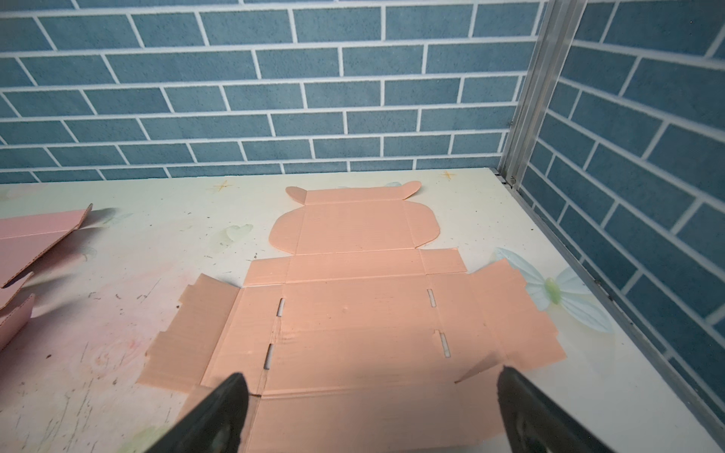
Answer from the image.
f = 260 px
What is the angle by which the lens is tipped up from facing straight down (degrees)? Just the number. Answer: 53
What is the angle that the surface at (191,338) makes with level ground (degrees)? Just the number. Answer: 41
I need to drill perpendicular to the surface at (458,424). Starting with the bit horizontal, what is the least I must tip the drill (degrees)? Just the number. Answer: 87
